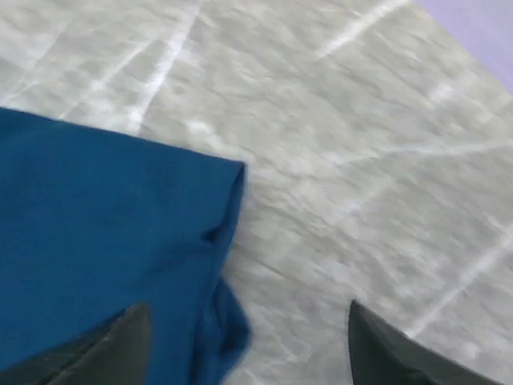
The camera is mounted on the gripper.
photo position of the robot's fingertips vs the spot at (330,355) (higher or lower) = higher
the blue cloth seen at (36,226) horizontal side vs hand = left
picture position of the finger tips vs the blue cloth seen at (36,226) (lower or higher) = lower
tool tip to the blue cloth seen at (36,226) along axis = 2 in
